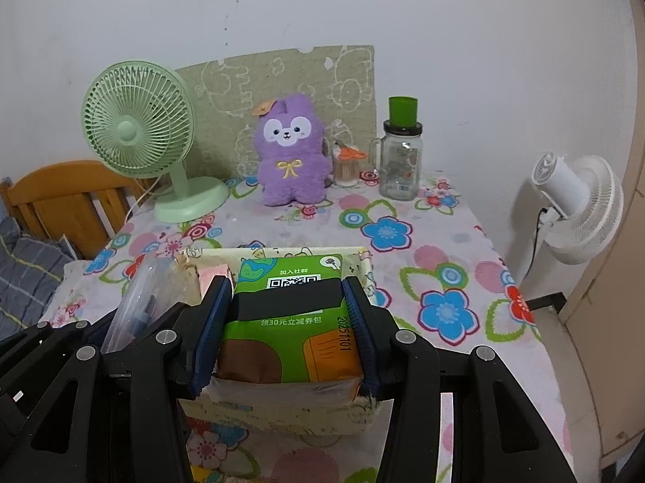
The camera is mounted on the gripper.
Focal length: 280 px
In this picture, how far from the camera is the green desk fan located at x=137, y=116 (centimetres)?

37.6 centimetres

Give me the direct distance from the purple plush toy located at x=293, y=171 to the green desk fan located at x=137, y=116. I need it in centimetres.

28.8 centimetres

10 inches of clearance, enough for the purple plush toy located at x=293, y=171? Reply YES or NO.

YES

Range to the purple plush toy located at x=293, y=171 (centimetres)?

50.4 centimetres

